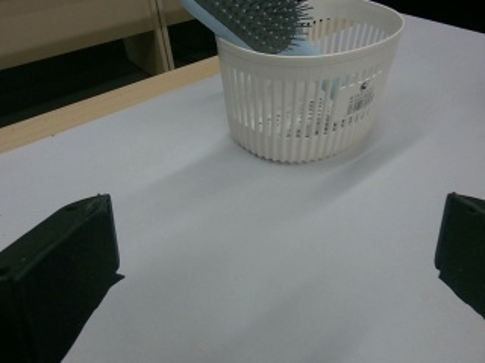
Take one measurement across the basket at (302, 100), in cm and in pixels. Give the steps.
Real span ≈ 13.5 cm
Edge pixels: (225, 92), (389, 70)
Span in the image = √((389 - 225)² + (92 - 70)²) = 165 px
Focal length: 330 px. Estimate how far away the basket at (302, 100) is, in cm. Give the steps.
Distance = focal length · real span / span in the image = 330 · 13.5 / 165 = 27.0 cm
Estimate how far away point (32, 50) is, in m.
1.33
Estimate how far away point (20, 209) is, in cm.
26.6
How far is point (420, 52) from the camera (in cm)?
46.8
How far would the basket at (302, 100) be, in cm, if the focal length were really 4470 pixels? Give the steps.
Distance = focal length · real span / span in the image = 4470 · 13.5 / 165 = 365.7 cm
